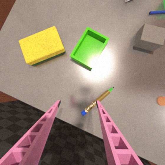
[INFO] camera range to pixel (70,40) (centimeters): 25
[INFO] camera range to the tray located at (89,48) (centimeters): 24
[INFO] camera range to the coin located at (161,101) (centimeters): 23
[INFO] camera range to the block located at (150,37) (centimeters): 21
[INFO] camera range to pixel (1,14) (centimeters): 98
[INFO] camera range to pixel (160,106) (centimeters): 23
